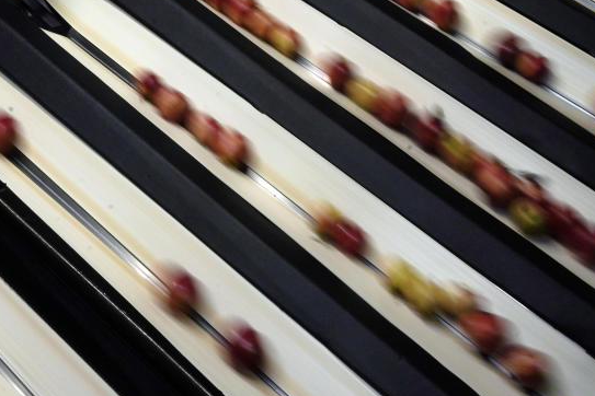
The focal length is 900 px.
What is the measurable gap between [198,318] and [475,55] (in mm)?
996

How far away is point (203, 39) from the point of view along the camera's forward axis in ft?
7.11

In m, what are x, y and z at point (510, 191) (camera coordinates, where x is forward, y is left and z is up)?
(1.99, -0.46, 0.01)

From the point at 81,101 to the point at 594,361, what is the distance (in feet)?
4.01

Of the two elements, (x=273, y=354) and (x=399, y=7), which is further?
(x=399, y=7)

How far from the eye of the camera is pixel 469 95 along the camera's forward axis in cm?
213

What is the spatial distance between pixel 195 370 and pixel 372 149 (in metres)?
0.65

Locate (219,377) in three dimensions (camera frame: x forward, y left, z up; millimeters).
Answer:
(1734, 152, -351)

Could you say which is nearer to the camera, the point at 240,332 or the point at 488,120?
the point at 240,332

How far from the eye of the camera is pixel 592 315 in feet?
5.93

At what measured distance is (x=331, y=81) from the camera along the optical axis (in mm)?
2181

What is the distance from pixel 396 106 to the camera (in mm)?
2109

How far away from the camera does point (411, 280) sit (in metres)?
1.84

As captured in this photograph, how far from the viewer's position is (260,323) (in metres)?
1.79

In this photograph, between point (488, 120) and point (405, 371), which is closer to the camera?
point (405, 371)

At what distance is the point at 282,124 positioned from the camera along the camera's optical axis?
6.75 ft

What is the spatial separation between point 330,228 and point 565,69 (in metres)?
0.76

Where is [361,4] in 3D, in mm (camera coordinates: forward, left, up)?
(2270, -158, 484)

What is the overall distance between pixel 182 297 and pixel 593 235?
2.88 feet

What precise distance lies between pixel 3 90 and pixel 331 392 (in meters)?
1.04

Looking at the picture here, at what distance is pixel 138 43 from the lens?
2.21 m
